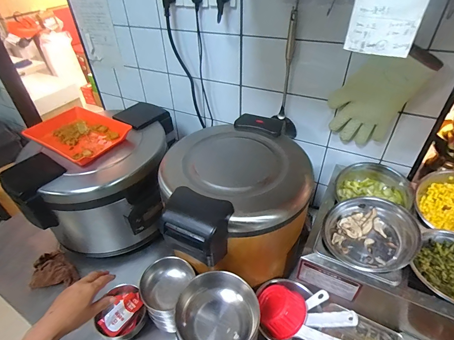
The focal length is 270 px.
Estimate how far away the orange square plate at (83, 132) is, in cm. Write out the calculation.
Edge pixels: (22, 134), (131, 126)
Actual span ≈ 35.7 cm
Span in the image = √((131 - 22)² + (134 - 126)²) = 109 px
Distance from the camera = focal length × actual span / span in the image = 270 × 35.7 / 109 = 88.4 cm
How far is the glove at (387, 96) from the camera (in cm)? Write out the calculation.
Edge pixels: (418, 46), (342, 142)
Actual span ≈ 30.7 cm
Span in the image = √((418 - 342)² + (142 - 46)²) = 122 px
Distance from the camera = focal length × actual span / span in the image = 270 × 30.7 / 122 = 67.9 cm
